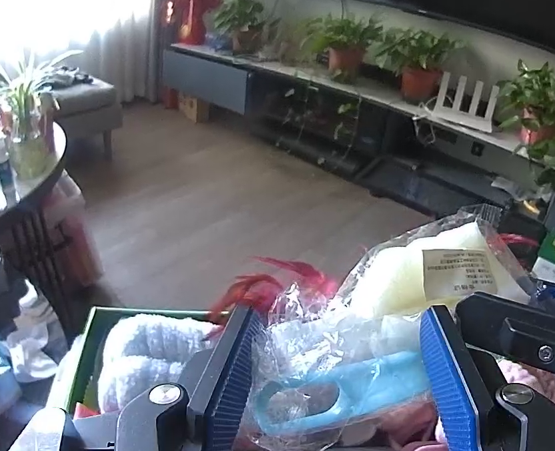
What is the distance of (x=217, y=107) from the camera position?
2.223 metres

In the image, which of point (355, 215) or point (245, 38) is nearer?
point (355, 215)

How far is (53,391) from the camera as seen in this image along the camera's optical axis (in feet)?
0.896

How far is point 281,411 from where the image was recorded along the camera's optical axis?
4.48 inches

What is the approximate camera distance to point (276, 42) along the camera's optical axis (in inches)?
71.31

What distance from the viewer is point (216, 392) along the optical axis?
8.5 centimetres

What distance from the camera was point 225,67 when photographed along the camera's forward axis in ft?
6.149

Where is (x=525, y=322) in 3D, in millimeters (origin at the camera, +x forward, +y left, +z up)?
(105, -73, -30)

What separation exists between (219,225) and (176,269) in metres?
0.263

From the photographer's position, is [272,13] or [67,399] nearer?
[67,399]

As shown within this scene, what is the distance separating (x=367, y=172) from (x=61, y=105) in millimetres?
1236

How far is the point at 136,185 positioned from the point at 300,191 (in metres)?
0.669

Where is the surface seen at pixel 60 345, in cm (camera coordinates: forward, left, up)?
(52.5, 32.2, -17.3)

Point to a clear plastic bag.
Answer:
(347,341)

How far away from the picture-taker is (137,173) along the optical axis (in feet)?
5.518

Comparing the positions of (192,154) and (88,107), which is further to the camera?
(192,154)

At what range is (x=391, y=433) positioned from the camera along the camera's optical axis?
0.203 meters

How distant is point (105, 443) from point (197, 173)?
5.574 ft

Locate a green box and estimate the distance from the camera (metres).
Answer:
[93,341], 0.235 metres
